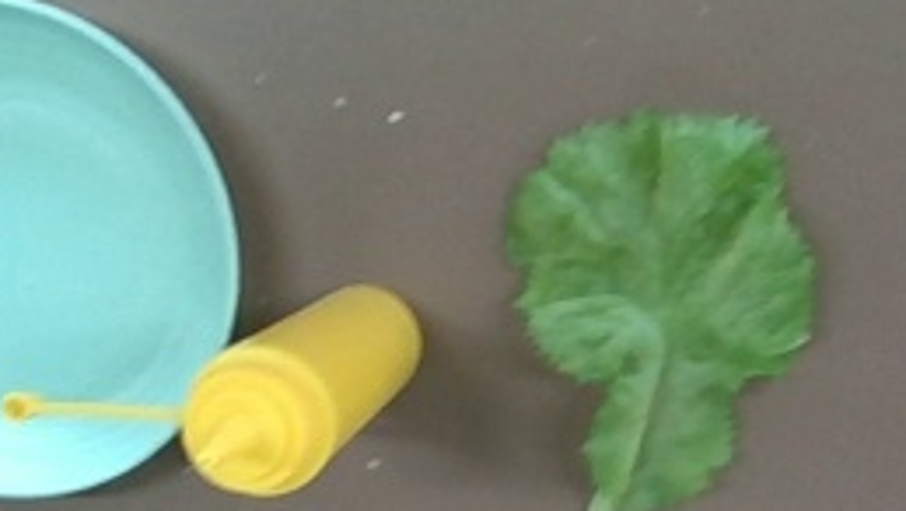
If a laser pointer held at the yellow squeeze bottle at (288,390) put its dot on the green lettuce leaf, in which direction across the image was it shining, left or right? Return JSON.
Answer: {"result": "right"}
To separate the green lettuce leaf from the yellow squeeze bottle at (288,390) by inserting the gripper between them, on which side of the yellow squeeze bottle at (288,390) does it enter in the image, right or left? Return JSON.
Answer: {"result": "right"}
